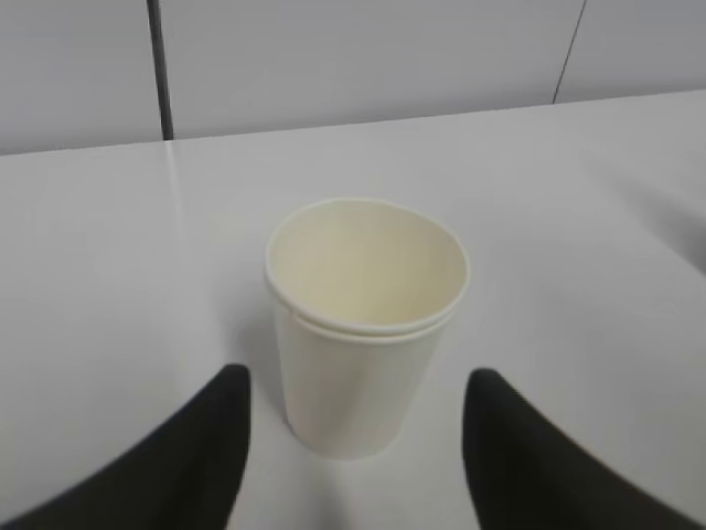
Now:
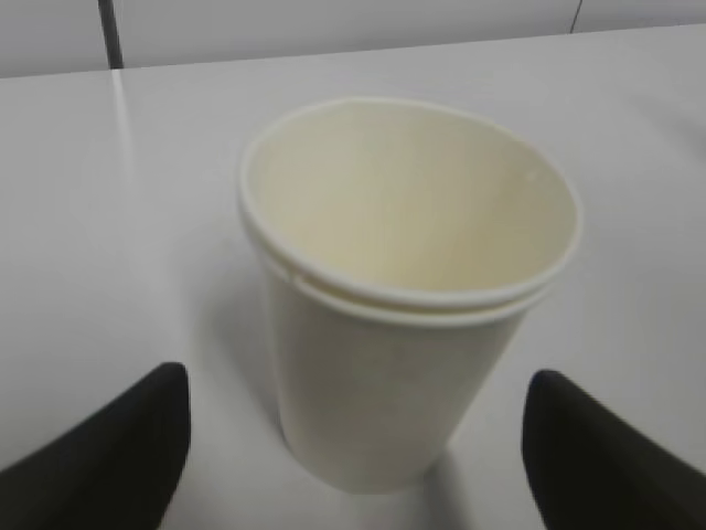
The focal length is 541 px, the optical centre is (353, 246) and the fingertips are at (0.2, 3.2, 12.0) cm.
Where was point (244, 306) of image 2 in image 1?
[262, 328]
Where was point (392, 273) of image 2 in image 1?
[365, 309]
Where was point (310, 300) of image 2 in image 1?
[303, 328]
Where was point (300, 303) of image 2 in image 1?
[297, 329]
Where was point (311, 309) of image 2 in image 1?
[304, 333]
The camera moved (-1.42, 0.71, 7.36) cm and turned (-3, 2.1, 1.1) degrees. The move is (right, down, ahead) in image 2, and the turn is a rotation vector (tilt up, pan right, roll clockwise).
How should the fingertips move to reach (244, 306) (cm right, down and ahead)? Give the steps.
Same point in image 1: (262, 328)
Lens distortion: small
Without the rotation = (262, 328) rotated by (3, -2.1, -1.1) degrees = (243, 302)
Parallax in y = 302 - 306 = -4 px, too small to triangulate
Estimated depth ≈ 19.3 cm
Right of the camera = (x - centre x) × depth / focal length = (244 - 353) × 19.3 / 541 = -3.9 cm
Down from the camera = (y - centre y) × depth / focal length = (306 - 246) × 19.3 / 541 = 2.1 cm
From the fingertips = (right, down, depth) - fingertips = (-3.9, 2.1, 19.3) - (0.2, 3.2, 12.0) = (-4.1, -1.1, 7.3) cm
Would closing now pinch that exact spot? no
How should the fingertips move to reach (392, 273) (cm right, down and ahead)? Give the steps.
Same point in image 1: (365, 309)
Lens distortion: small
Without the rotation = (365, 309) rotated by (3, -2.1, -1.1) degrees = (346, 280)
Parallax in x = 346 - 392 = -46 px
Pixels from centre = 346 - 353 = -7 px
Depth = (focal length × move right - pixels from centre × move ahead) / parallax = (541 × (-1.42) - (-7) × 7.36) / (-46) = (-768.22 - (-51.52)) / (-46) = -716.7 / (-46) = 15.6 cm
Right of the camera = (x - centre x) × depth / focal length = (392 - 353) × 15.6 / 541 = 1.1 cm
Down from the camera = (y - centre y) × depth / focal length = (273 - 246) × 15.6 / 541 = 0.8 cm
From the fingertips = (right, down, depth) - fingertips = (1.1, 0.8, 15.6) - (0.2, 3.2, 12.0) = (0.9, -2.4, 3.6) cm
Would closing now pinch that exact spot? no
